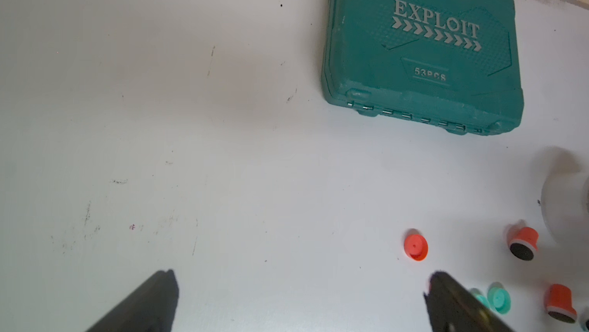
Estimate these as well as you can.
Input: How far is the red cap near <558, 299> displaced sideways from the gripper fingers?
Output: 12.3 in to the right, more or less.
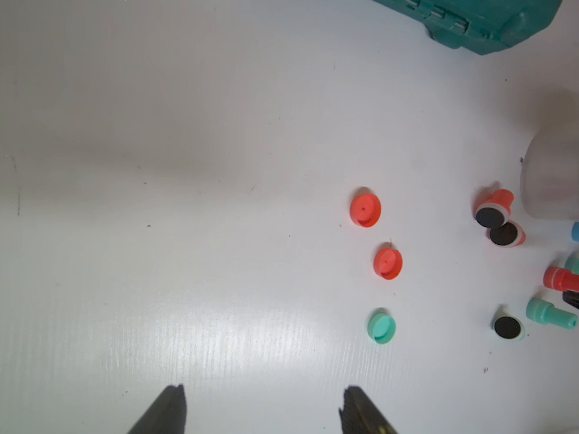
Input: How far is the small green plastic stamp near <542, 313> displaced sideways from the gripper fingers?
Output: 13.0 in to the right, more or less.
